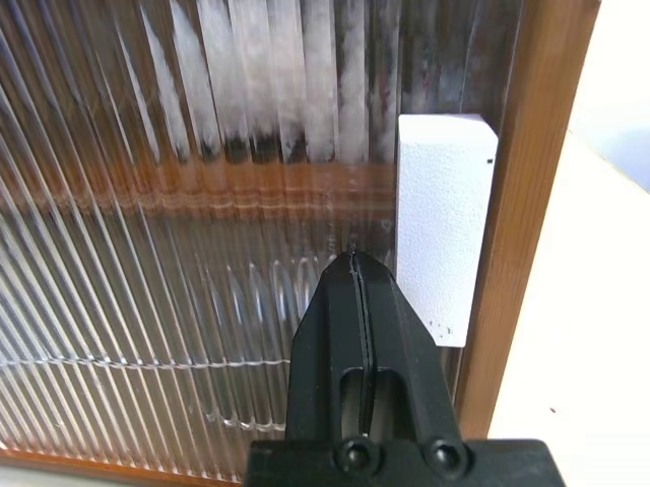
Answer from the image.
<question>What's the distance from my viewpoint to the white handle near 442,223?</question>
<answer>9 cm</answer>
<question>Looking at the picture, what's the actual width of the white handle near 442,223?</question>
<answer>2 cm</answer>
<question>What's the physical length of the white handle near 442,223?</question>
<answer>6 cm</answer>
